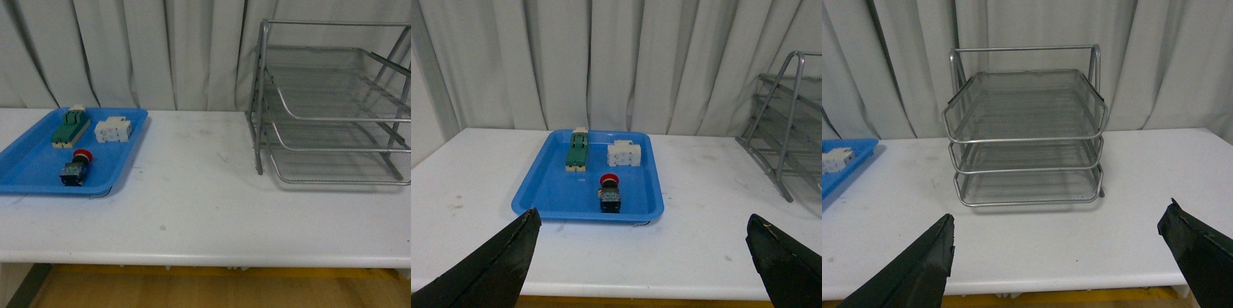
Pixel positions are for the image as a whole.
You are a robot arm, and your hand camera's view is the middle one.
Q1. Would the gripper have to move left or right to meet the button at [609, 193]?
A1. left

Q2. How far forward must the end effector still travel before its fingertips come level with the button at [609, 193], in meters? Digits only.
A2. 0.291

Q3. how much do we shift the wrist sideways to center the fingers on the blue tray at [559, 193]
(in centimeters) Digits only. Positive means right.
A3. -12.0

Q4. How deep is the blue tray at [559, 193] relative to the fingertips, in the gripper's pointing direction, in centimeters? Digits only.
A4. 32.6

